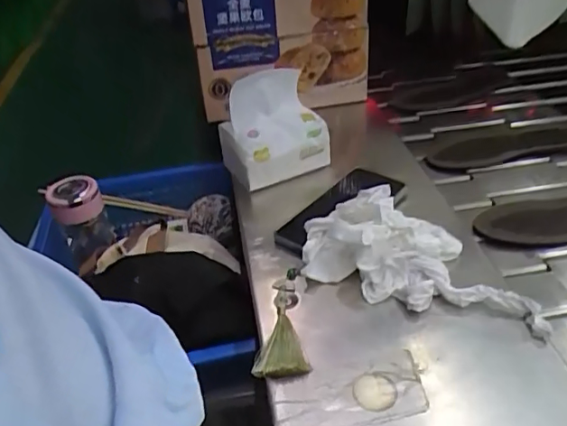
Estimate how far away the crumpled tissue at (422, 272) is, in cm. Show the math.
Edges: (304, 225), (551, 325)
Real span ≈ 26.4 cm
Span in the image = √((551 − 304)² + (325 − 225)²) = 266 px
Focal length ≈ 540 px
Depth = focal length × real span ÷ span in the image = 540 × 26.4 ÷ 266 = 53.6 cm
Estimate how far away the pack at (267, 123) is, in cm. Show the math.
Edges: (250, 74), (288, 180)
Real span ≈ 14.5 cm
Span in the image = √((288 − 250)² + (180 − 74)²) = 113 px
Depth = focal length × real span ÷ span in the image = 540 × 14.5 ÷ 113 = 69.3 cm
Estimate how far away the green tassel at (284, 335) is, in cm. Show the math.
Edges: (289, 268), (297, 376)
Real span ≈ 10.0 cm
Span in the image = √((297 − 289)² + (376 − 268)²) = 108 px
Depth = focal length × real span ÷ span in the image = 540 × 10.0 ÷ 108 = 50.0 cm
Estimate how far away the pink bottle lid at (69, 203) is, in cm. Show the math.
Edges: (49, 208), (99, 189)
Real span ≈ 6.8 cm
Span in the image = √((99 − 49)² + (208 − 189)²) = 53 px
Depth = focal length × real span ÷ span in the image = 540 × 6.8 ÷ 53 = 69.3 cm
